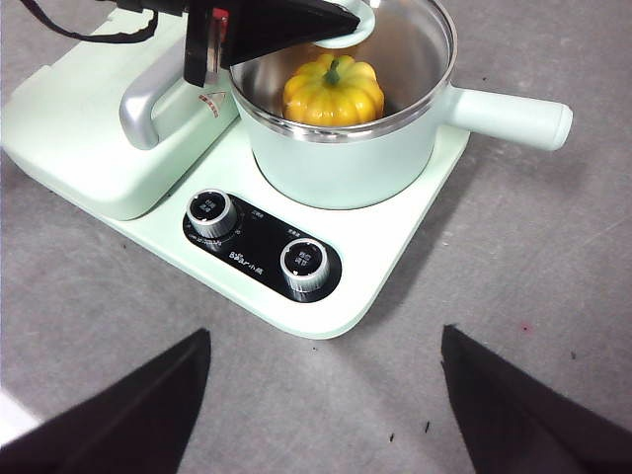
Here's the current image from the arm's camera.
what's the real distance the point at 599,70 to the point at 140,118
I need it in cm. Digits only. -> 45.9
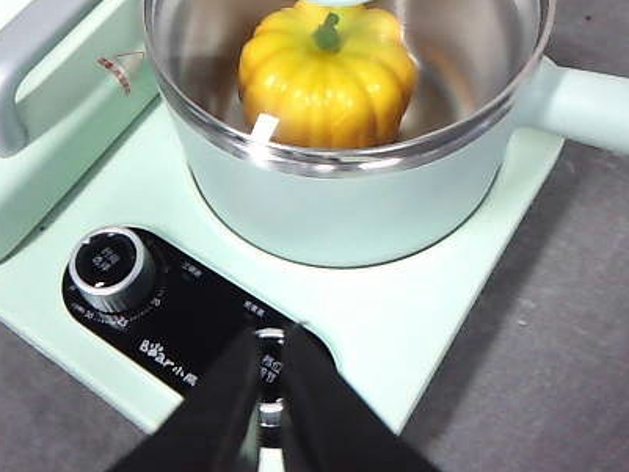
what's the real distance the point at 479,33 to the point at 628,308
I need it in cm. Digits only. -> 15.9
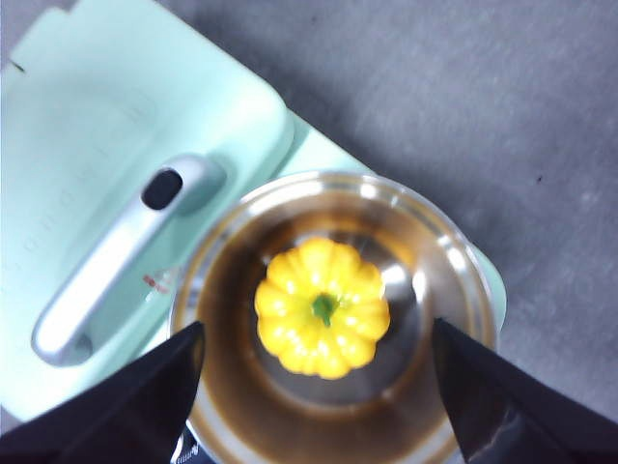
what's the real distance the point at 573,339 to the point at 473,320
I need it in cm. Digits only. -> 18.3
